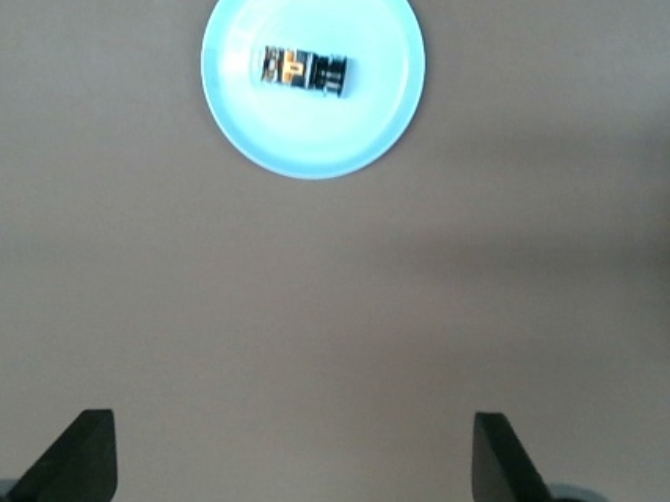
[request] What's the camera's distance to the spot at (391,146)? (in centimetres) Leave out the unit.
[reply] 52.4
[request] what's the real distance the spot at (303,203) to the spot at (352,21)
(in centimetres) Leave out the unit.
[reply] 16.1
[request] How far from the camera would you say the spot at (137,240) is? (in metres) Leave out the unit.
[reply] 0.557
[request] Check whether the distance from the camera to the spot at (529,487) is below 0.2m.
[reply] yes
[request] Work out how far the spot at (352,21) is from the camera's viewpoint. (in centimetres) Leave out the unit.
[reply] 49.2
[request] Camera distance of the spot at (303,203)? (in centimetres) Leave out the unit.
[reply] 54.1
